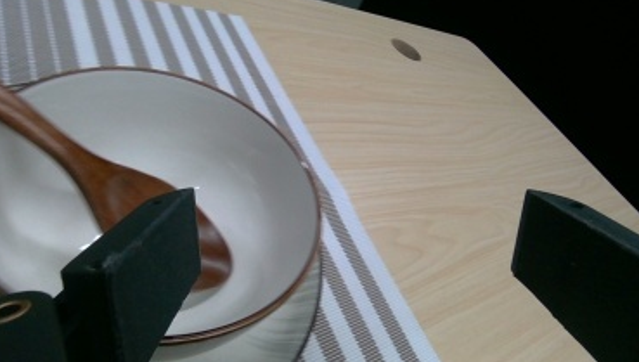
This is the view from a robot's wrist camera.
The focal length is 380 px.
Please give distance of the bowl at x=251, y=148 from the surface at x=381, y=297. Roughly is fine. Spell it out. One hundred twenty-seven millimetres
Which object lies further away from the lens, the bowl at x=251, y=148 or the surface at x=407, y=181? The surface at x=407, y=181
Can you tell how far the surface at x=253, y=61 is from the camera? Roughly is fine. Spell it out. Three hundred forty millimetres
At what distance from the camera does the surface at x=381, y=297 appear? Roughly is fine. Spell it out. Two hundred thirty-five millimetres
